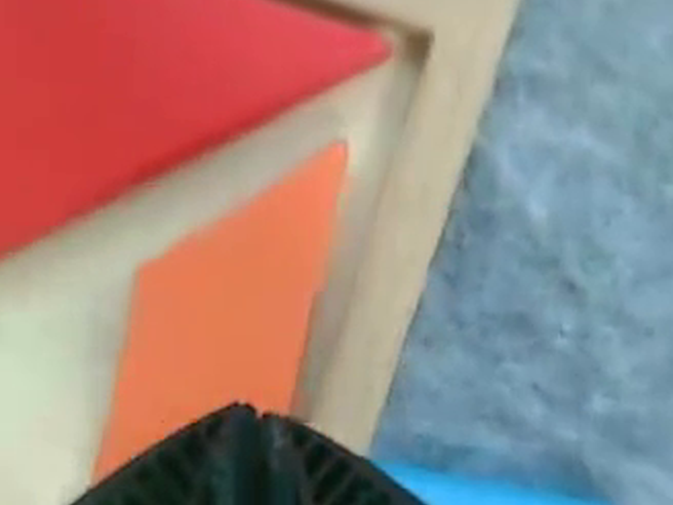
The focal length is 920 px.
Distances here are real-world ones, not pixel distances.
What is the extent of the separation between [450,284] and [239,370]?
0.108ft

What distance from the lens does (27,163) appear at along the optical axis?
127 millimetres

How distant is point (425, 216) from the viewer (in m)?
0.126

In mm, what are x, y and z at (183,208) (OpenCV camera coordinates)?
(-22, -6, 134)

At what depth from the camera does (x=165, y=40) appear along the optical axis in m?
0.126

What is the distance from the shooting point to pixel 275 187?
0.126 meters

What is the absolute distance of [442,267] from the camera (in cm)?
13.4

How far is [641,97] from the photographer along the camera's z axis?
132 millimetres

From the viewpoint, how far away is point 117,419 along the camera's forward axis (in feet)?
0.429

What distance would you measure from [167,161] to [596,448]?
7.3 centimetres

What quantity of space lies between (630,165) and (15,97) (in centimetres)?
8.6

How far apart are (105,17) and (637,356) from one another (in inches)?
3.45

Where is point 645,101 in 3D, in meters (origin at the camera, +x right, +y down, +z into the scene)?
(0.043, -0.021, 0.132)

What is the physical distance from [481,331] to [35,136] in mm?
68

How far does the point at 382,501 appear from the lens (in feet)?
0.336

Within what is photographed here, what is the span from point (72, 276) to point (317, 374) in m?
0.039

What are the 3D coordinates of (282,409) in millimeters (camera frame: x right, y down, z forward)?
(-8, 22, 127)

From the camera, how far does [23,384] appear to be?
5.36 inches
